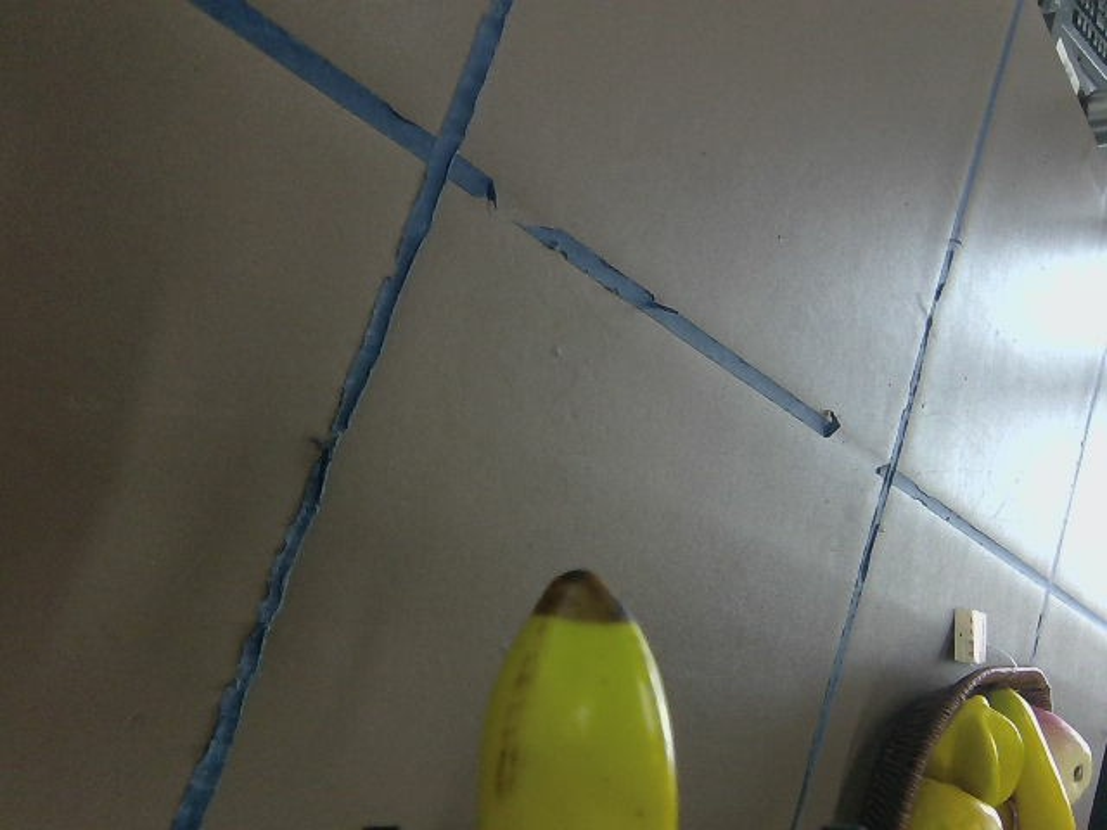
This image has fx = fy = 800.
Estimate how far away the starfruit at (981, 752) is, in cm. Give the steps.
Physical size ≈ 5.7 cm
Edges: (964, 788), (1001, 714)
Size in pixels = sqrt((1001 - 964)^2 + (788 - 714)^2) = 83 px
Distance = focal length * physical size / size in pixels = 800 * 5.7 / 83 = 54.9 cm
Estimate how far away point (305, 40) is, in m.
0.250
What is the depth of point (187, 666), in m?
0.248
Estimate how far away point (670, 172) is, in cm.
36.7
